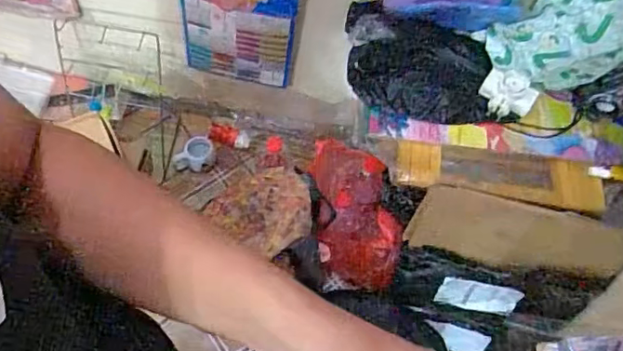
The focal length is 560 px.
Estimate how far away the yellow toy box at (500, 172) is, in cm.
96.8
